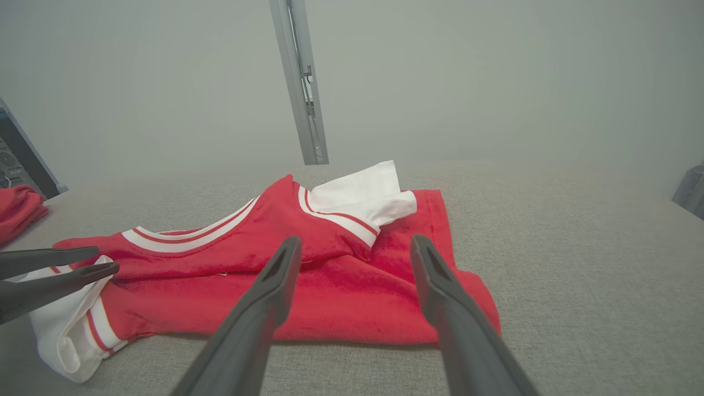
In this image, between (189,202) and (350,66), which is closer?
(189,202)

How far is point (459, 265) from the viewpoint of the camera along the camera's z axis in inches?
9.04

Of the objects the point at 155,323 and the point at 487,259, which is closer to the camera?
the point at 155,323

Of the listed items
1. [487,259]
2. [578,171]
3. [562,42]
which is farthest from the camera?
[562,42]

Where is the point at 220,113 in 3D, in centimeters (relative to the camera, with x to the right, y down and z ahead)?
(-35.9, -23.9, 74.3)

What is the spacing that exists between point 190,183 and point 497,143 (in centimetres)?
68.6

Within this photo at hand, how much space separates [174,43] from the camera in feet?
2.17

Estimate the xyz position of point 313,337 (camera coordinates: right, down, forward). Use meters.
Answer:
(-0.025, 0.093, 0.183)

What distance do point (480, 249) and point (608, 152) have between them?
0.67m

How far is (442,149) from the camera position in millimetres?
714

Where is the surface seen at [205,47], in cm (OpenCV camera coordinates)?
(-35.9, -37.8, 65.9)

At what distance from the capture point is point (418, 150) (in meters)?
0.73

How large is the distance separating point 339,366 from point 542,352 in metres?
0.13

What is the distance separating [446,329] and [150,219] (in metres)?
0.40

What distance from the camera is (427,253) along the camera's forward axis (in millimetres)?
90

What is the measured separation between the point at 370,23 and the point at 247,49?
30.1cm

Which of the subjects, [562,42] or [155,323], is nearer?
[155,323]

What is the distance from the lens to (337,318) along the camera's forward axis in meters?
0.18

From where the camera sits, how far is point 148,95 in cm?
74.0

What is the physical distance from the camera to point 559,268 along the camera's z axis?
219mm

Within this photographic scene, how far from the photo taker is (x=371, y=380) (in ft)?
0.54

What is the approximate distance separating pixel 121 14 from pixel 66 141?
0.51m

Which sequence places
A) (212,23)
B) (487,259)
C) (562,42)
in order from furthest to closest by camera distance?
(212,23), (562,42), (487,259)
